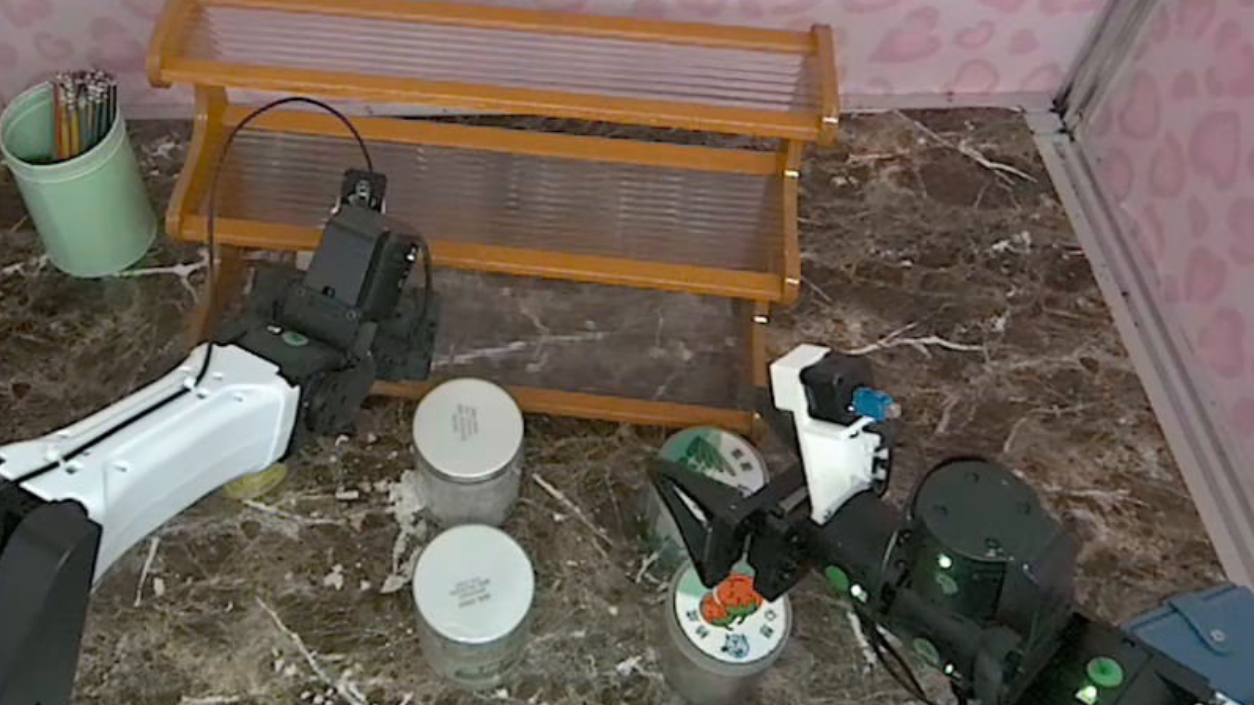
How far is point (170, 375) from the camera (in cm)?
61.9
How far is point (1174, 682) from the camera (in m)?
0.56
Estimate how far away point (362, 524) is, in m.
0.94
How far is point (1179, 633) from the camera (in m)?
0.87
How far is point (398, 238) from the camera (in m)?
0.73
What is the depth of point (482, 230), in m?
1.16
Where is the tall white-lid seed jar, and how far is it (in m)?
(469, 431), 0.881 m
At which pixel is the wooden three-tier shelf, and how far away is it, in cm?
(592, 219), 114.5 cm
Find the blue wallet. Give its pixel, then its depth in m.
(1220, 633), 0.857 m
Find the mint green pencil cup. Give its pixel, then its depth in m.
(95, 216), 1.048 m
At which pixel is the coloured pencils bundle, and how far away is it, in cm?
(84, 101), 100.9 cm
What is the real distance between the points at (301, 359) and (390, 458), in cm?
32.7
